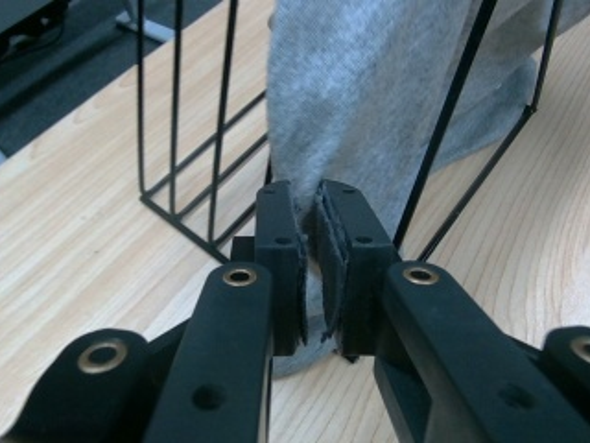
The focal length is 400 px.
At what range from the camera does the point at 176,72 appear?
18.9 cm

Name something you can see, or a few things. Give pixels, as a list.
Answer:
- rack wires (176, 119)
- grey cloth (365, 102)

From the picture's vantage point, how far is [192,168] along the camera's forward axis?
0.260 m

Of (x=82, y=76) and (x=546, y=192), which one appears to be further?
(x=82, y=76)

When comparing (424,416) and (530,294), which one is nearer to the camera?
(424,416)

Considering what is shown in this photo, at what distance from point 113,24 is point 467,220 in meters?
1.890

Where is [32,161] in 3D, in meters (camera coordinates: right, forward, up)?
(-0.192, 0.282, 0.044)

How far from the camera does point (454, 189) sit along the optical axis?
0.753 feet

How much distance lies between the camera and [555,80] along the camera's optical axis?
0.269 m

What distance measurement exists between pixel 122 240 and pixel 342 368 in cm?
14.5

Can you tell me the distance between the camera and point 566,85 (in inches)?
10.43

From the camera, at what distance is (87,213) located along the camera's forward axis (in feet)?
0.817

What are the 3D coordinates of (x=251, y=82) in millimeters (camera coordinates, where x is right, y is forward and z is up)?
(-34, 305, 107)

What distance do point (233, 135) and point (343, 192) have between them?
0.593 ft

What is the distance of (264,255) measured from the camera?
0.276ft

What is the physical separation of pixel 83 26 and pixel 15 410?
1942 millimetres

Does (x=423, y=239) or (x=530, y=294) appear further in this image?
(x=423, y=239)

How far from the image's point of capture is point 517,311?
0.188 meters
